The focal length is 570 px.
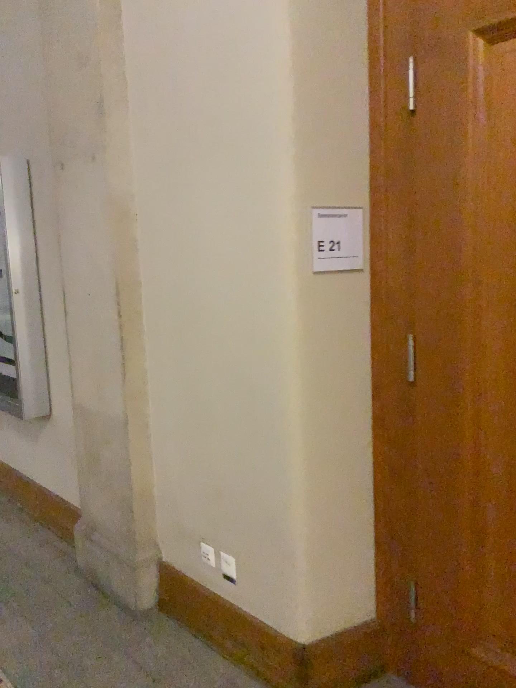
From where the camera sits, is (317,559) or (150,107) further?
(150,107)

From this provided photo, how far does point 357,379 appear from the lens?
204cm

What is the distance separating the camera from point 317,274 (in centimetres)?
190

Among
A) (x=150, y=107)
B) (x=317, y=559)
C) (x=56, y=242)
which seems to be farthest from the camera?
(x=56, y=242)

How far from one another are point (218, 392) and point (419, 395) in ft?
2.49

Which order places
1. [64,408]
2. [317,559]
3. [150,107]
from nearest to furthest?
1. [317,559]
2. [150,107]
3. [64,408]

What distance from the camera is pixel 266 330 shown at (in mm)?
1970

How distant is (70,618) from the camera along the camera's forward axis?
259cm

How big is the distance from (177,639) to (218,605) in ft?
0.88

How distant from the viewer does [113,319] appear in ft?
8.19

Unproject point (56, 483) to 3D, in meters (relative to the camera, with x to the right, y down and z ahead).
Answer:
(-1.21, 0.89, 3.45)

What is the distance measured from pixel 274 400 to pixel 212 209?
0.74 meters

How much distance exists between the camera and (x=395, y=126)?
6.14 ft

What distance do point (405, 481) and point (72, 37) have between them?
229 cm

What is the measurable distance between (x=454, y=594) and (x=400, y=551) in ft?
0.76

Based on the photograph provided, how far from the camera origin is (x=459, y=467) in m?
1.83

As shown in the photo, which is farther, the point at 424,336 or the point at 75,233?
the point at 75,233

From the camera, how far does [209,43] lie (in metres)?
2.01

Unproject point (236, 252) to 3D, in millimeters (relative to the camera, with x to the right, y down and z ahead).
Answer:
(-73, -300, 2039)

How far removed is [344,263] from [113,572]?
1.87 meters

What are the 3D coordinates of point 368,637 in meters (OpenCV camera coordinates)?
(0.42, 1.12, 2.13)

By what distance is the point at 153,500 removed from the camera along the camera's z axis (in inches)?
102
